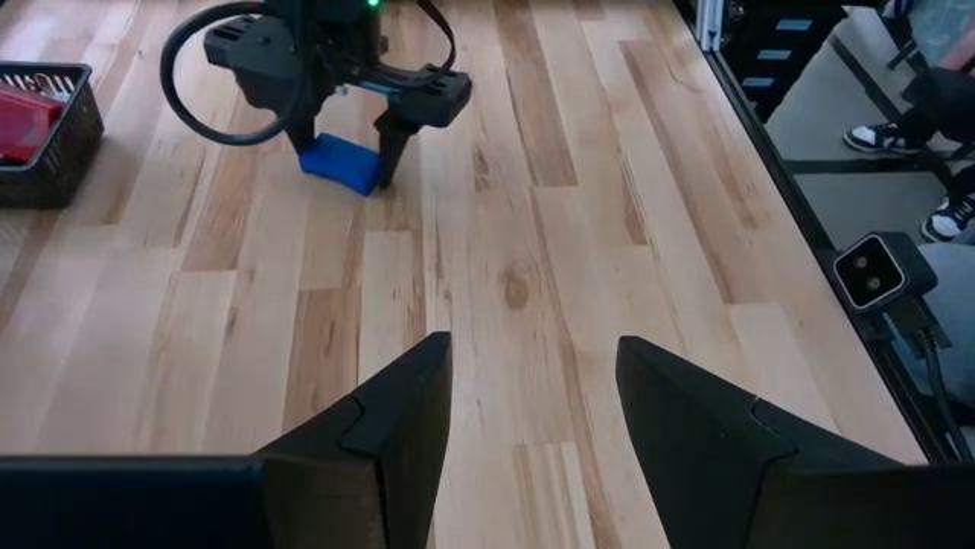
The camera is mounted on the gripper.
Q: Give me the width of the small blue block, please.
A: 34 mm
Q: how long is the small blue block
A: 61 mm
